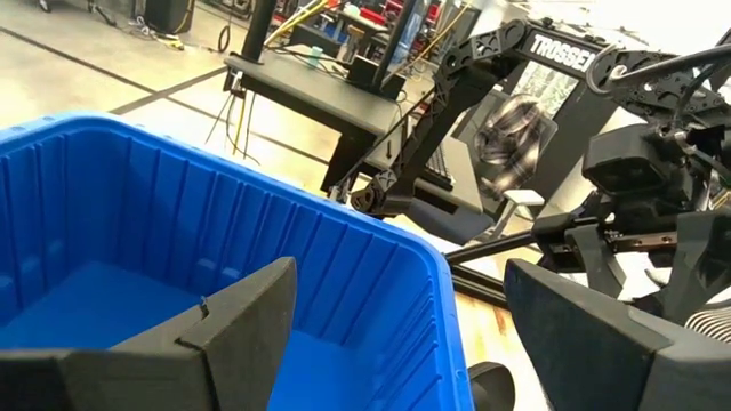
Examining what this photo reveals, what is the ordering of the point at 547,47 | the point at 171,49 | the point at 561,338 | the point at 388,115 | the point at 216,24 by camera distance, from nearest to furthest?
1. the point at 561,338
2. the point at 547,47
3. the point at 388,115
4. the point at 171,49
5. the point at 216,24

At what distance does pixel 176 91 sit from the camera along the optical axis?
2912 mm

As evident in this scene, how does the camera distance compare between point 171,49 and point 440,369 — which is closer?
point 440,369

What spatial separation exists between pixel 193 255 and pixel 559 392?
1.515 ft

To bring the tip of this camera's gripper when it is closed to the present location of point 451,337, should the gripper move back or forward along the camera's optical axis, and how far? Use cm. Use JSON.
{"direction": "forward", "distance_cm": 22.4}

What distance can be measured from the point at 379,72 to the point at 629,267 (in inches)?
36.24

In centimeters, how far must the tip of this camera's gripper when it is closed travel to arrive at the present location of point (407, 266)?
34.6

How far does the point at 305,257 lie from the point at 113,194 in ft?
0.77

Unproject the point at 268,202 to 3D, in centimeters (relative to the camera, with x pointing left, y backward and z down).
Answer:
(11.5, -42.5, -0.7)

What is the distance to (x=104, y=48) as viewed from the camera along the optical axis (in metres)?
3.03

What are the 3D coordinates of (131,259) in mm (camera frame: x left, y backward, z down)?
(304, -471, 65)

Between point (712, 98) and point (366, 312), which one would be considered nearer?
point (712, 98)

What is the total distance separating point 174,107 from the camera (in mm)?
2698

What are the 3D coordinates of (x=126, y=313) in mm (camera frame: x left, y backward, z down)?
(284, -429, 122)

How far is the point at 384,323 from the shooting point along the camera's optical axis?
18.45 inches

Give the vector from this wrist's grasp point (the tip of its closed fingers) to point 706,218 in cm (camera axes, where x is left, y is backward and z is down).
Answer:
(-21.8, -13.8, -1.2)

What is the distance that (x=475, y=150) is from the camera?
1.97 metres

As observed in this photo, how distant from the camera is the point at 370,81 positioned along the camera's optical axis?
114.7 cm

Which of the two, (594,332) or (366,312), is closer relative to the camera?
(594,332)

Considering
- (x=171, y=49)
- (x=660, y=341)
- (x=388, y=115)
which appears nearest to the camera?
(x=660, y=341)

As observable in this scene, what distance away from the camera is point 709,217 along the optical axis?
0.808 feet

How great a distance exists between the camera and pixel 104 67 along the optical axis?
9.054 ft

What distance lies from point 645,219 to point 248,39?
952 mm

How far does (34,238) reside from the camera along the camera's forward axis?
0.36m

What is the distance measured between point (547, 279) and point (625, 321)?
0.87 inches

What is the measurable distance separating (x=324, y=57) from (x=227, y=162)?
938mm

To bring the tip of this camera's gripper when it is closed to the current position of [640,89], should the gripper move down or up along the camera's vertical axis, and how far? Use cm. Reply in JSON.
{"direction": "up", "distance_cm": 13.1}
